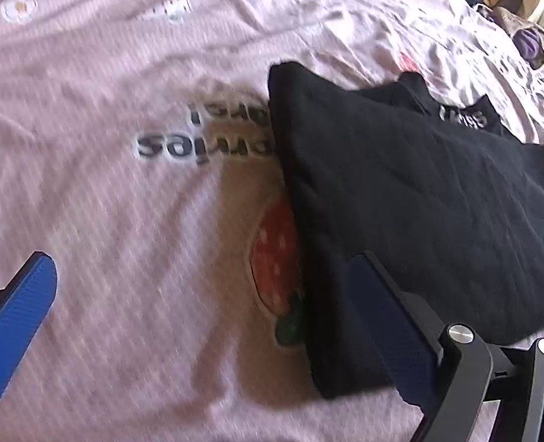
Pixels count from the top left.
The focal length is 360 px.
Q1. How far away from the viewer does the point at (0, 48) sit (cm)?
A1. 19.7 cm.

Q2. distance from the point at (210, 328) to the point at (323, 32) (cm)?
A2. 30.7 cm.

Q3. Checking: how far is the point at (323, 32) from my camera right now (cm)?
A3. 33.9 cm.

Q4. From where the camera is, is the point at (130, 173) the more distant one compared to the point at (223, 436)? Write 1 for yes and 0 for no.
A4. 1

